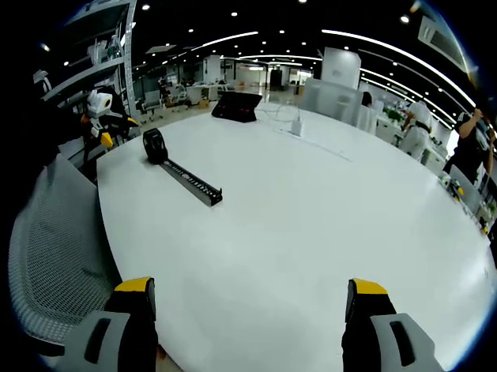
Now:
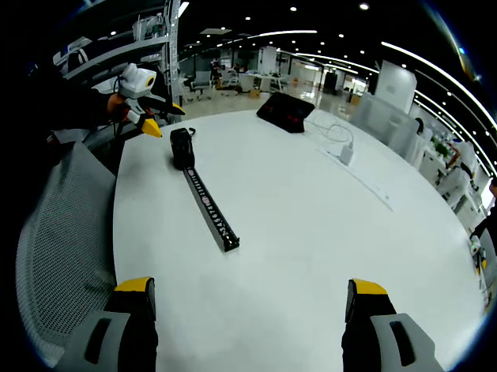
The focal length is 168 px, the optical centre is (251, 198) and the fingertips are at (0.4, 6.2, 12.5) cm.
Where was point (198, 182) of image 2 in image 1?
[175, 166]
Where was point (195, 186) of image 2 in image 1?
[173, 170]
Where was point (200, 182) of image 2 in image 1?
[176, 166]
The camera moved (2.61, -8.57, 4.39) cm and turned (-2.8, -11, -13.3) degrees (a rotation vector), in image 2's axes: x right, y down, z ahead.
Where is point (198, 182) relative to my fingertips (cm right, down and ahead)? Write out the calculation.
In image 1: (175, 166)
Lens distortion: too large to triangulate
Depth ~ 32.6 cm
Right of the camera ~ -10.6 cm
Down from the camera ~ -3.3 cm
Offset = (right, down, depth) - fingertips = (-10.6, -3.3, 32.6) - (0.4, 6.2, 12.5) = (-11.0, -9.5, 20.1) cm
Would the fingertips close on that exact spot? no
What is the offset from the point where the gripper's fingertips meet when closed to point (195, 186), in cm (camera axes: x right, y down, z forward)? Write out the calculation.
In image 1: (173, 170)
Lens distortion: too large to triangulate
Depth ~ 31.7 cm
Right of the camera ~ -11.0 cm
Down from the camera ~ -2.5 cm
Offset = (right, down, depth) - fingertips = (-11.0, -2.5, 31.7) - (0.4, 6.2, 12.5) = (-11.4, -8.7, 19.2) cm
Would the fingertips close on that exact spot? no
